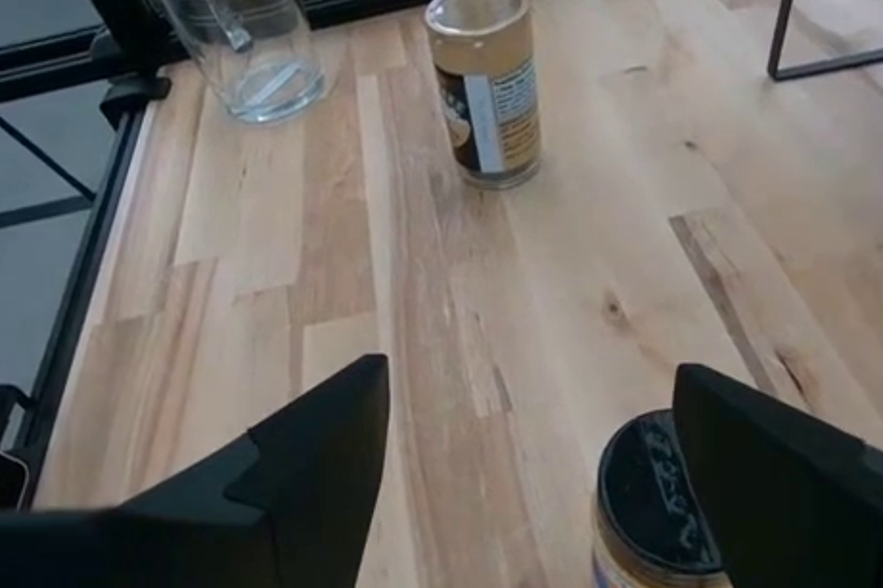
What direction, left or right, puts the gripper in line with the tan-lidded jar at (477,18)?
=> Left
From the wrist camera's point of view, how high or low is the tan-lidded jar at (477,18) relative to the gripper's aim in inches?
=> 2.8 inches up
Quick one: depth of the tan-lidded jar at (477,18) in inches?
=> 13.6 inches
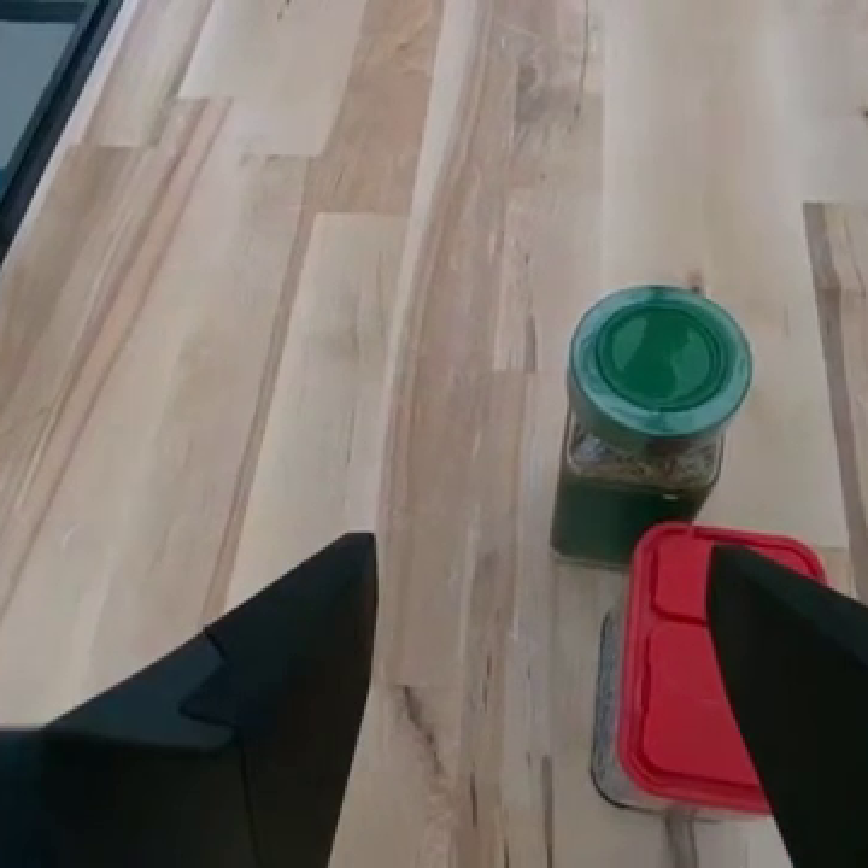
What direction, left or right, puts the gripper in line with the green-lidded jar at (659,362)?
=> Right
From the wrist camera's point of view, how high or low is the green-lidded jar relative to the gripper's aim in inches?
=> 0.2 inches up
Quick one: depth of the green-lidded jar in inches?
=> 7.7 inches
